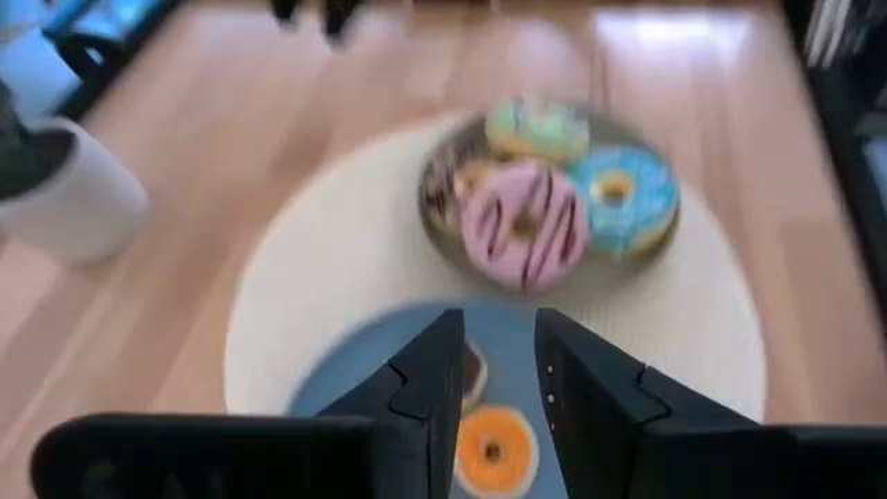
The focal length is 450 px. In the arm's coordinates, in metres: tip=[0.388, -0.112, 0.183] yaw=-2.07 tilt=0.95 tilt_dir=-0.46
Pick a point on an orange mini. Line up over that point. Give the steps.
Orange mini: at (495, 451)
Spot straight below the gripper: (483, 459)
Offset right in the picture: about 0.007 m
Offset up in the picture: about 0.005 m
Picture right, in the arm's axes = (cos(yaw), sin(yaw)) = (cos(-2.07), sin(-2.07)) = (-0.479, -0.878)
Picture up, in the arm's axes = (-sin(yaw), cos(yaw)) = (0.878, -0.479)
Move = offset right * picture right + offset up * picture up = 0.007 * (-0.479, -0.878) + 0.005 * (0.878, -0.479) = (0.001, -0.009) m
Target = tip + move = (0.388, -0.112) + (0.001, -0.009) = (0.389, -0.121) m
Distance to move = sqrt(0.001^2 + (-0.009)^2) = 0.009 m
Lined up before the move (within 0.02 m)? 0.009 < 0.02, so yes
